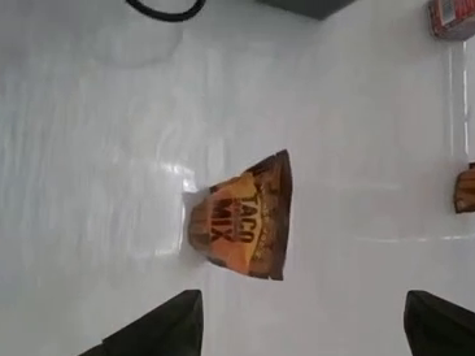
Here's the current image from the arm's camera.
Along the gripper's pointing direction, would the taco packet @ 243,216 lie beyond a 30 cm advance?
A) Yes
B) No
B
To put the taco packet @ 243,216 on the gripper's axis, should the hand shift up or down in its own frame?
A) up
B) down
B
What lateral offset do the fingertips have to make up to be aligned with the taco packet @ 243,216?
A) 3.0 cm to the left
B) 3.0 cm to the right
A
